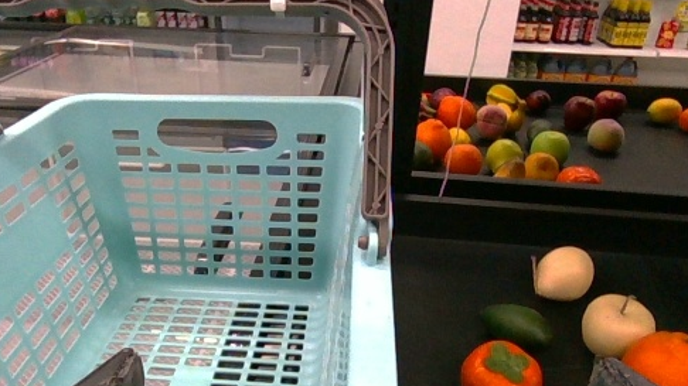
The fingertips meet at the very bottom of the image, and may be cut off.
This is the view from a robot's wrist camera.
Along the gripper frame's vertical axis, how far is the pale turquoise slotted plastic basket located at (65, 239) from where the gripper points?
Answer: 6.5 inches down.
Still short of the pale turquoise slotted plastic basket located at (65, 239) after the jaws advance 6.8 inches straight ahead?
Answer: Yes.
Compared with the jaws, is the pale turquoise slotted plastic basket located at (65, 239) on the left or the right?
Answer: left
